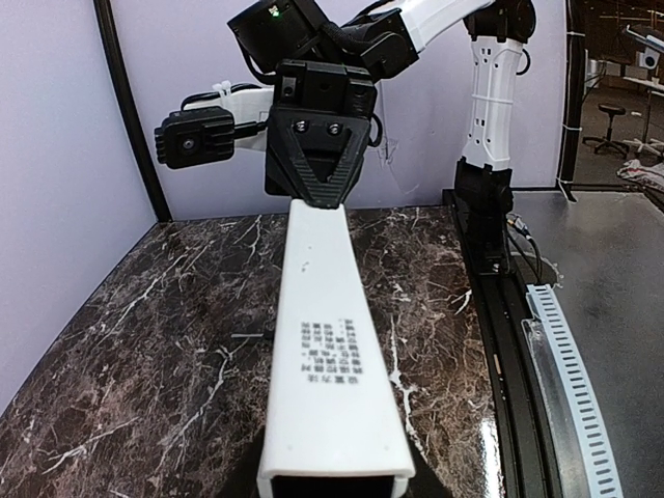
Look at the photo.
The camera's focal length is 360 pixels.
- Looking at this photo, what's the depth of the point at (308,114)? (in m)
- 0.214 meters
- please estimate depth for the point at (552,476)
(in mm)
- 247 millimeters
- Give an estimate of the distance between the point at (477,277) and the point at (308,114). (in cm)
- 40.4 centimeters
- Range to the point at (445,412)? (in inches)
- 13.4 inches
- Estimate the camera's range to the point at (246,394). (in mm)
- 398 millimeters
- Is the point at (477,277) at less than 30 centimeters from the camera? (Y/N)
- N
